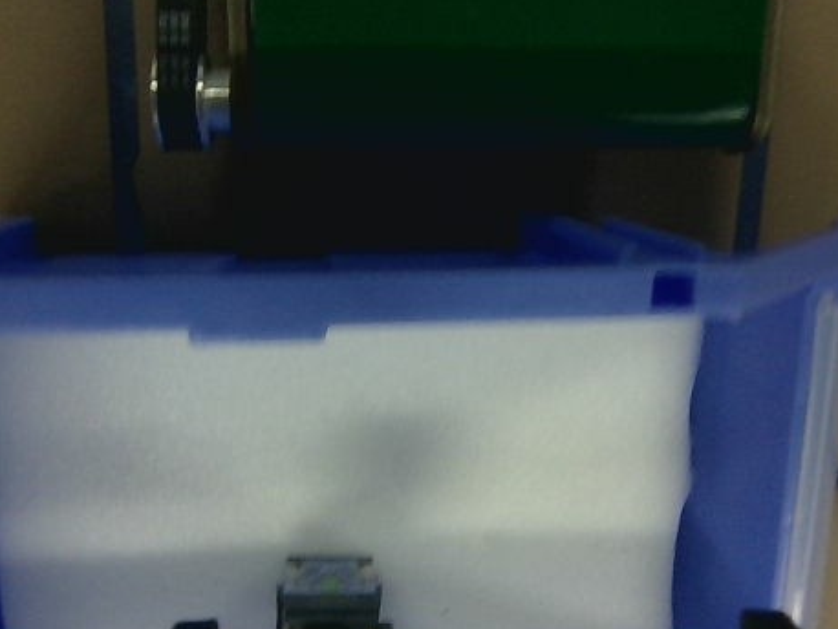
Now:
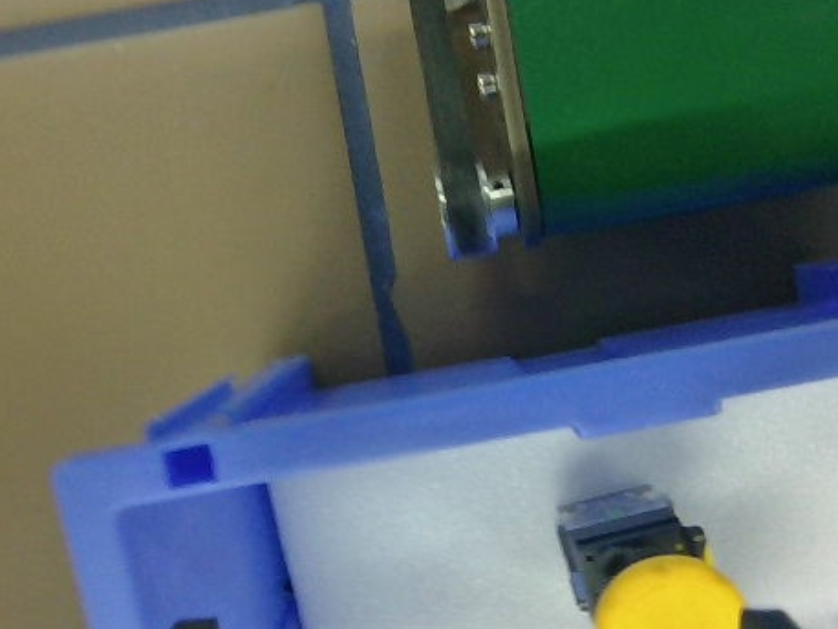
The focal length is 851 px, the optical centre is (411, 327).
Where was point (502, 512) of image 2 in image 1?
[198, 401]
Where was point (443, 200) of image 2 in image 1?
[155, 87]
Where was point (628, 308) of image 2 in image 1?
[359, 229]
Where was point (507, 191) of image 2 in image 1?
[223, 89]
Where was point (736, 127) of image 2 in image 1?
[449, 75]
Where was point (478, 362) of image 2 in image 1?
[205, 255]
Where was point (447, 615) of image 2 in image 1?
[130, 489]
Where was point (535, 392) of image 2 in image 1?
[156, 289]
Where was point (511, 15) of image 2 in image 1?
out of view
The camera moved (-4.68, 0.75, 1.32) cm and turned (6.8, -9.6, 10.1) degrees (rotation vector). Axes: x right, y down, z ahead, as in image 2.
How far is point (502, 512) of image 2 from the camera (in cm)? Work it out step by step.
Same point in image 1: (198, 401)
Lens distortion: small
Corrected for the turn = (198, 401) rotated by (-6.8, 9.6, -10.1) degrees = (366, 525)
Disparity in x = 366 − 502 = -136 px
Pixels from centre = 366 − 411 = -45 px
Depth = (focal length × move right − pixels from centre × move ahead) ÷ disparity = (851 × (-4.68) − (-45) × 1.32) ÷ (-136) = (-3982.68 − (-59.4)) ÷ (-136) = -3923.28 ÷ (-136) = 28.8 cm
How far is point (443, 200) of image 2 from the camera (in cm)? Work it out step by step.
Same point in image 1: (155, 87)
Lens distortion: small
Corrected for the turn = (155, 87) rotated by (-6.8, 9.6, -10.1) degrees = (281, 233)
Disparity in x = 281 − 443 = -162 px
Pixels from centre = 281 − 411 = -130 px
Depth = (focal length × move right − pixels from centre × move ahead) ÷ disparity = (851 × (-4.68) − (-130) × 1.32) ÷ (-162) = (-3982.68 − (-171.6)) ÷ (-162) = -3811.08 ÷ (-162) = 23.5 cm
